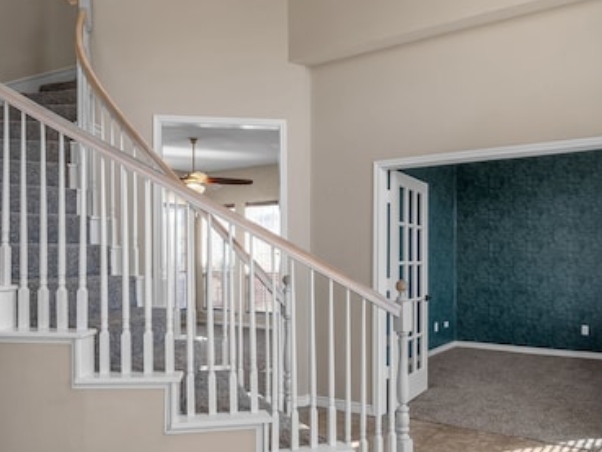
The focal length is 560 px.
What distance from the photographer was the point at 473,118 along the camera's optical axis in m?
3.92

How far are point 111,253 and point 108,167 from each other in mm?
908

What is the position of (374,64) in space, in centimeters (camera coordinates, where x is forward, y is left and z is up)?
(444, -58, 126)

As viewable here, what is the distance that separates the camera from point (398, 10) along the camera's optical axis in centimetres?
409

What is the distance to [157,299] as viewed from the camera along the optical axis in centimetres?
348

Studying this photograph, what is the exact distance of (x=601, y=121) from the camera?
11.1 ft

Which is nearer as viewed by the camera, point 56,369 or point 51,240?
point 56,369

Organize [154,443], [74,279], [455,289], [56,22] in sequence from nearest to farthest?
[154,443]
[74,279]
[56,22]
[455,289]

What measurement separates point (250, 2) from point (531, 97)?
2.39 metres

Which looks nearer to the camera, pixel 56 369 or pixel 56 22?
pixel 56 369

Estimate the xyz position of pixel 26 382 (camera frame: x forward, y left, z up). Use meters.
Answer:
(2.38, 1.14, -0.66)

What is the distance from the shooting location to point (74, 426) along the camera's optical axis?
2.34 metres

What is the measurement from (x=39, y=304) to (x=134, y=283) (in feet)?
3.42

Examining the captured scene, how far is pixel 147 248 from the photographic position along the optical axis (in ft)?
7.70

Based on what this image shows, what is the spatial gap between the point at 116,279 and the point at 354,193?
2005 mm

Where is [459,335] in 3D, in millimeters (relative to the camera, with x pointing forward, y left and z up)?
(7651, -2217, -1530)

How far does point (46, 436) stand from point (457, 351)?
579cm

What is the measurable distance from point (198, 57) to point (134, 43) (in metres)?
0.49

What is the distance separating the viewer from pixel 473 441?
3.73 m

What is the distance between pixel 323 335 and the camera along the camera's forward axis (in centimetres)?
474

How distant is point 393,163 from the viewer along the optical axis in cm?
432

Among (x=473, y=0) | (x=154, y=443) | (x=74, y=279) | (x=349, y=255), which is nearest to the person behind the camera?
(x=154, y=443)
